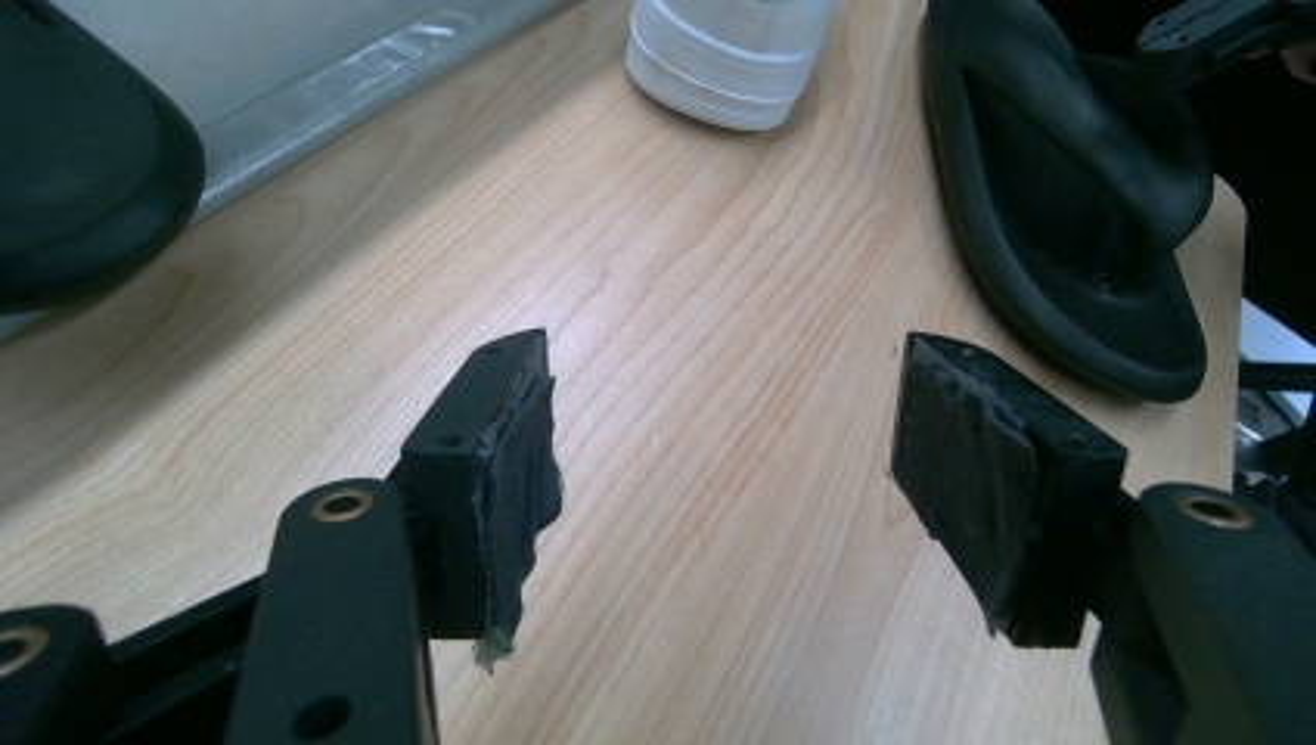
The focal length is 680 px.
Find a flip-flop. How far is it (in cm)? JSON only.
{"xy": [1075, 169], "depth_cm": 29.6}
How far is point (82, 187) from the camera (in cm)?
16.4
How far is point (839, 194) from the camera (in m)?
0.300
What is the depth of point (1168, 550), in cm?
6.2
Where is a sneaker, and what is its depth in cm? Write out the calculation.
Location: (718, 54)
Edge pixels: (628, 65), (814, 65)
Size in the image = 814 - 628 = 186 px
Real size ≈ 7.8 cm
Distance = focal length × real size / size in the image = 680 × 7.8 / 186 = 28.5 cm
